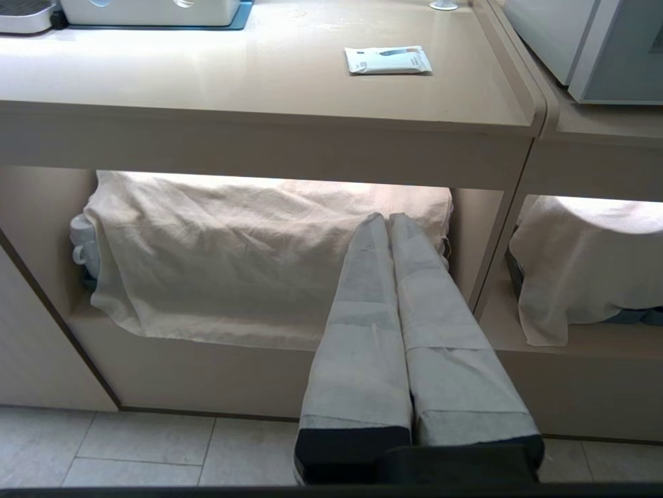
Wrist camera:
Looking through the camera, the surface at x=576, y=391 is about 979 mm away.
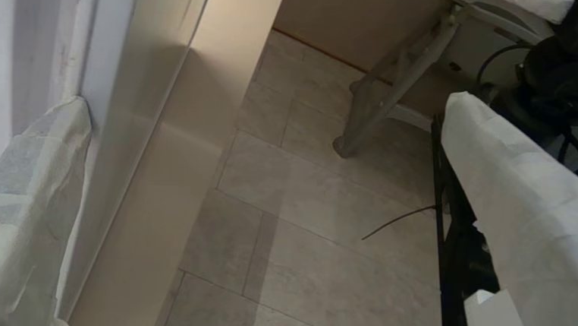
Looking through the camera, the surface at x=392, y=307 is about 1687 mm away.
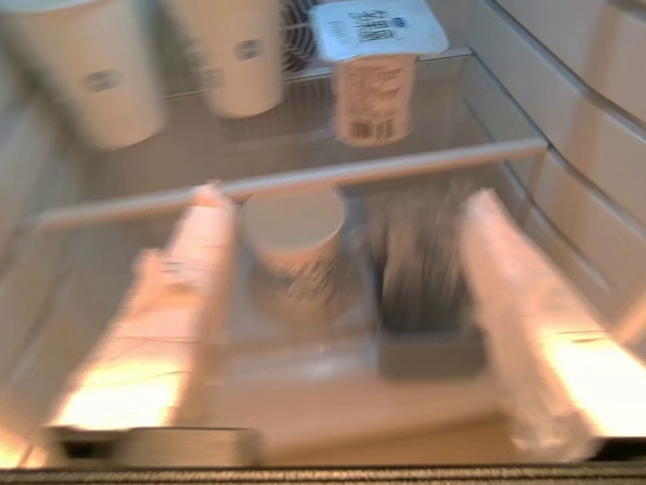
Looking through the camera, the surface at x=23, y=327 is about 228 mm away.
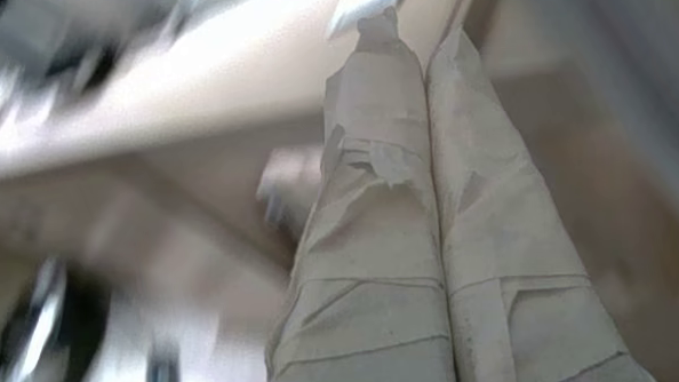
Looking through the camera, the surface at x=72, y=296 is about 2777 mm away.
